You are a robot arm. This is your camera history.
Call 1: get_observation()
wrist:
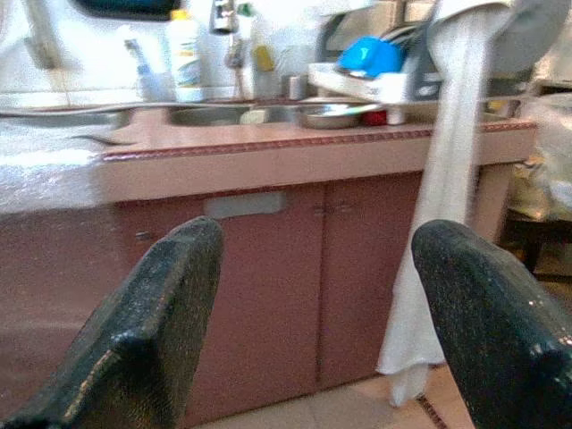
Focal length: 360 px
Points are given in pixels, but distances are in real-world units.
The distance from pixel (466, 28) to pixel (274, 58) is 60.1 centimeters.
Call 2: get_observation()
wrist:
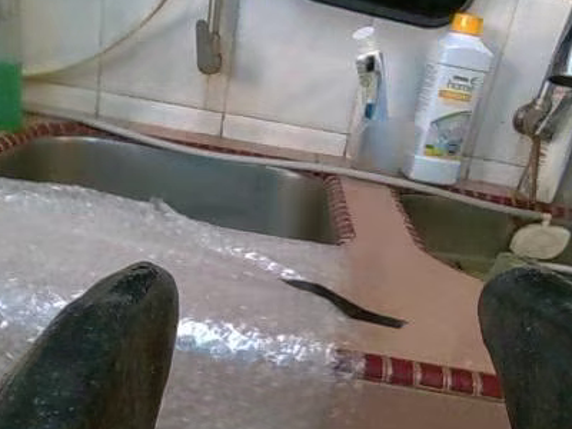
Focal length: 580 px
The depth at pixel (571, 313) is 7.9 centimeters.
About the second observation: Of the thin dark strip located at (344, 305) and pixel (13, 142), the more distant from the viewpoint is pixel (13, 142).
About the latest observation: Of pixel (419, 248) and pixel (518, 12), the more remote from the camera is pixel (518, 12).
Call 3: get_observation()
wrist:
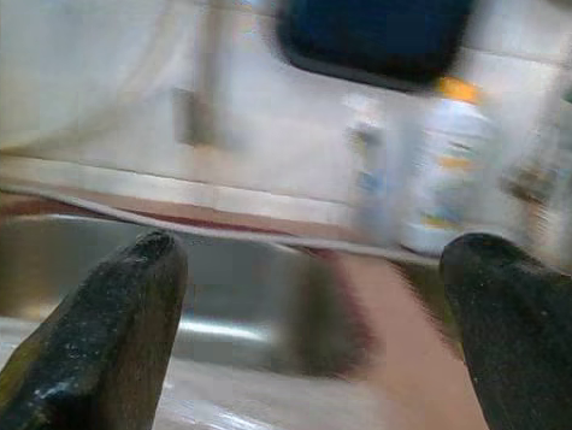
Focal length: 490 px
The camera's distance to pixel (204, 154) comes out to 68.9 centimeters.
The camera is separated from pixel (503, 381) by 7.9 centimeters.
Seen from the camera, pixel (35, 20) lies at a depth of 63.3 centimeters.
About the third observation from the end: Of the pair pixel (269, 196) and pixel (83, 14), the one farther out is pixel (83, 14).
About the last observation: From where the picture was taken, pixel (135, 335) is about 6.8 centimeters away.
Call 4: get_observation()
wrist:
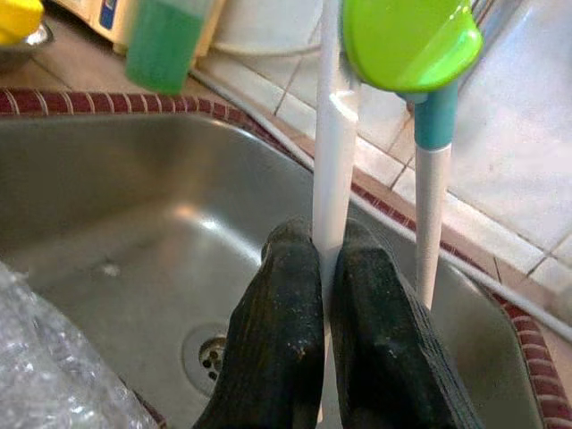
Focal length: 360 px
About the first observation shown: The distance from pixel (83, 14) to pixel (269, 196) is 71.1 centimeters.
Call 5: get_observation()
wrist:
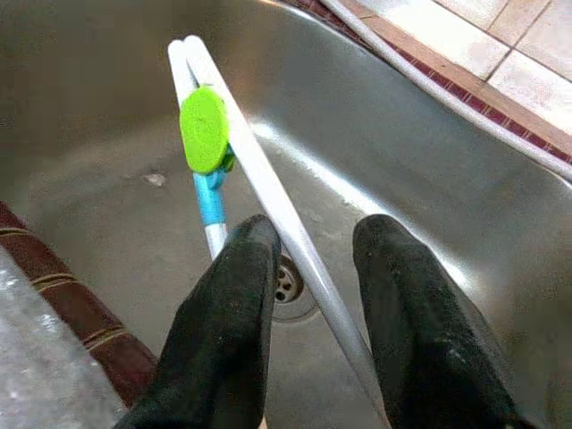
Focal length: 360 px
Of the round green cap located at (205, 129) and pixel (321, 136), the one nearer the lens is the round green cap located at (205, 129).
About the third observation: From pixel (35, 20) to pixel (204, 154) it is 28.0 centimeters.
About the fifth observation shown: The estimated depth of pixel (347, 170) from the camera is 39.4 centimeters.
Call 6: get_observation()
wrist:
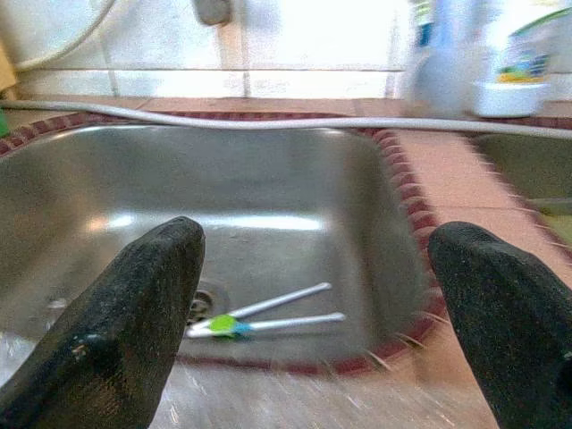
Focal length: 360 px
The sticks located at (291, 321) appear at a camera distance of 36.7 centimeters.
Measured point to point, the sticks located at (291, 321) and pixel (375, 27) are 36.5 centimeters apart.
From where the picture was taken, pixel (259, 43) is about 46.4 centimeters away.
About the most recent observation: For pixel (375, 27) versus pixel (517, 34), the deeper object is pixel (375, 27).
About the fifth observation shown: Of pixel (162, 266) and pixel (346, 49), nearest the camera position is pixel (162, 266).
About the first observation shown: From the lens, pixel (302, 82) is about 105.9 centimeters away.
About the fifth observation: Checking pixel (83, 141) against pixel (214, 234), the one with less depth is pixel (214, 234).
